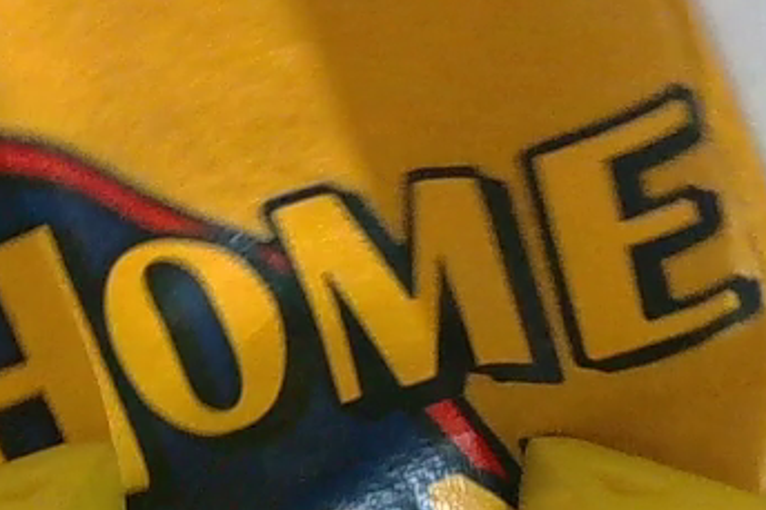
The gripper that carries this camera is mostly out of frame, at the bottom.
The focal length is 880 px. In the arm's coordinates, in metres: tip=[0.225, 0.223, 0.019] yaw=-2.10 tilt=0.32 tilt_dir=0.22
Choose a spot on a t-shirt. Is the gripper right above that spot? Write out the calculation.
T-shirt: pixel (152, 41)
Where the gripper would land: (317, 486)
Error right in the image ≈ -0.016 m
Error up in the image ≈ 0.047 m
Image right, in the arm's axes = (cos(yaw), sin(yaw)) = (cos(-2.10), sin(-2.10)) = (-0.505, -0.863)
Image up, in the arm's axes = (-sin(yaw), cos(yaw)) = (0.863, -0.505)
Move = error right * image right + error up * image up = -0.016 * (-0.505, -0.863) + 0.047 * (0.863, -0.505) = (0.049, -0.010) m
Goal = tip + move = (0.225, 0.223) + (0.049, -0.010) = (0.274, 0.213) m
Distance to move = sqrt(0.049^2 + (-0.010)^2) = 0.050 m
Lined up (within 0.02 m)? 0.050 >= 0.02, so no
